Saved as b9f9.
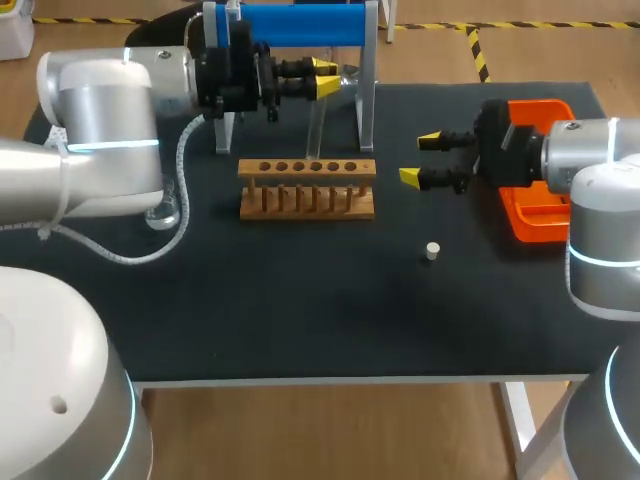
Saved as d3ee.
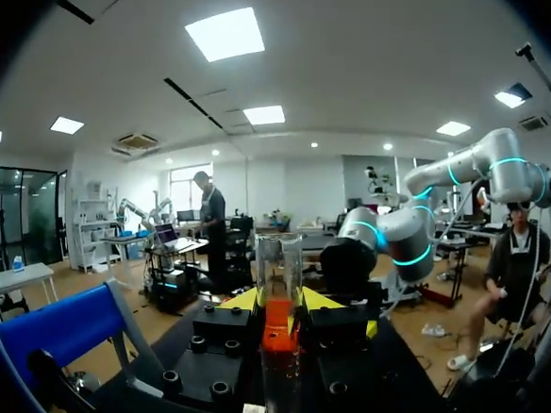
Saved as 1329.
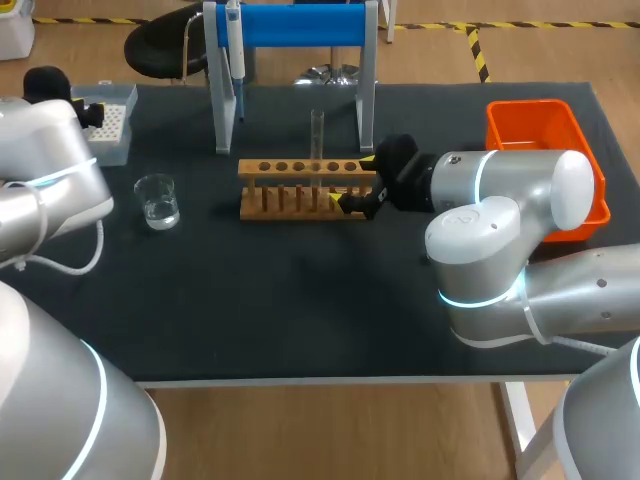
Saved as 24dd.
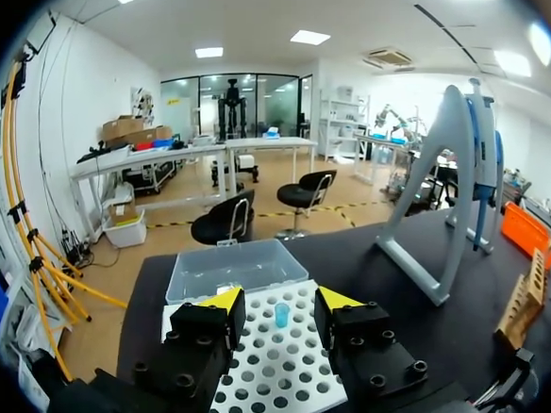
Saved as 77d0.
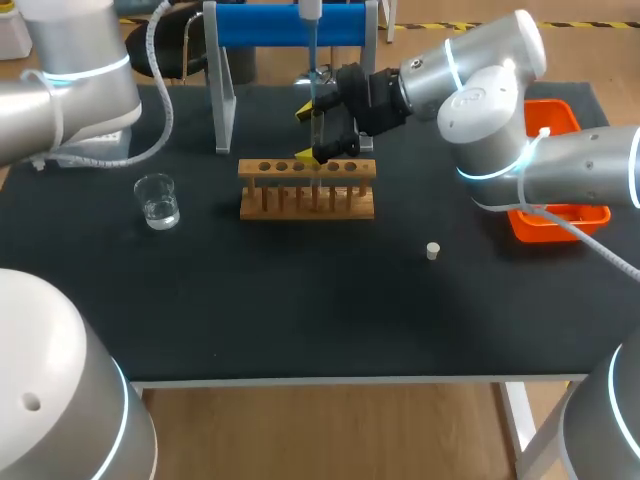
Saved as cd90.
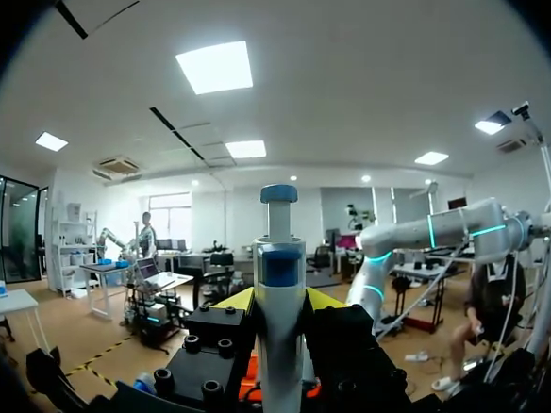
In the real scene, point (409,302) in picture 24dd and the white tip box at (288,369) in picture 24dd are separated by 0.20 meters, point to point.
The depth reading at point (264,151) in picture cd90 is 3.27 meters.
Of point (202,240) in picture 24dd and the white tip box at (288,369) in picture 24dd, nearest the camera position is the white tip box at (288,369) in picture 24dd.
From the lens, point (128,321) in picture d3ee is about 0.20 meters away.
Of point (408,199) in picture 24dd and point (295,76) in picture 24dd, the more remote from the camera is point (295,76) in picture 24dd.
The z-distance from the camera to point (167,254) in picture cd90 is 4.88 meters.
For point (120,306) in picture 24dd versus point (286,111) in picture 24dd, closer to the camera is point (120,306) in picture 24dd.
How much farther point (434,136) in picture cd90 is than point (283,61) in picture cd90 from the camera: 0.95 meters.
